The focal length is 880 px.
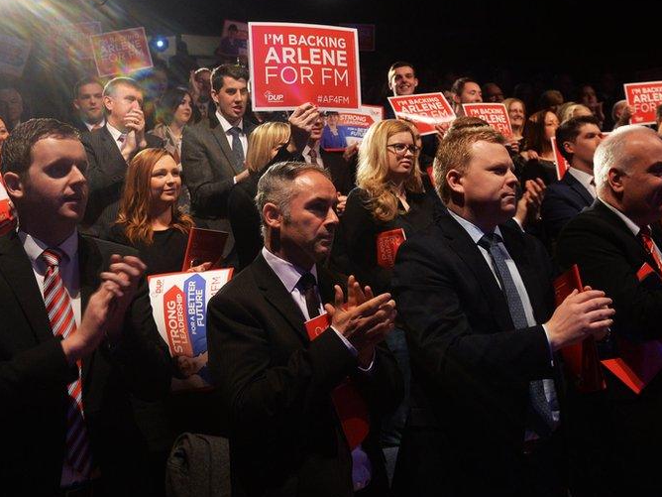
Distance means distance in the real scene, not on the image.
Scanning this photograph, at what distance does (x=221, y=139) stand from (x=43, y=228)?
2830 millimetres

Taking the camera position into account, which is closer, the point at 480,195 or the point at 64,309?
the point at 64,309

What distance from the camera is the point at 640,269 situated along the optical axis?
130 inches

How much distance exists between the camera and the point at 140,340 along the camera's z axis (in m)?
2.70

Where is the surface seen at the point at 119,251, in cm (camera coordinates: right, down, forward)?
(-68, 1, 284)

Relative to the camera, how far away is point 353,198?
16.1 ft

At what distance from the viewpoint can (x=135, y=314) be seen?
2.73 m

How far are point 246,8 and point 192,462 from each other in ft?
36.0

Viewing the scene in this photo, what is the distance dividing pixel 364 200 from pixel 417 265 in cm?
182

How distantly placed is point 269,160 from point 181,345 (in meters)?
1.54

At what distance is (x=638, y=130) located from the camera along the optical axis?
11.7 ft

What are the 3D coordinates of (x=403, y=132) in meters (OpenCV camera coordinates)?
(0.43, -0.69, 5.21)

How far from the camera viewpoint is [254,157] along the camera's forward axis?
4998 millimetres

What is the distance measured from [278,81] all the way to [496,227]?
2095 mm

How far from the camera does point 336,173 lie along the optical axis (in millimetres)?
5954

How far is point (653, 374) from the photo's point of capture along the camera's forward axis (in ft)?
10.6

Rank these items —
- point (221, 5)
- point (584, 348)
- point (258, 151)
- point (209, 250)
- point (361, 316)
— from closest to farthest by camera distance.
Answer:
point (361, 316) → point (584, 348) → point (209, 250) → point (258, 151) → point (221, 5)

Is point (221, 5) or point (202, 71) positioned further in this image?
point (221, 5)

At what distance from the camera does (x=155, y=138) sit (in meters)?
6.08

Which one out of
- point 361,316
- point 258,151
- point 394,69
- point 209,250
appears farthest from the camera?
point 394,69

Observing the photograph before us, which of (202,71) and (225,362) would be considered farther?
(202,71)

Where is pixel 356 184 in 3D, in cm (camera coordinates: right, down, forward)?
(16, -40, 552)

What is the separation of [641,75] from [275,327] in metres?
11.2
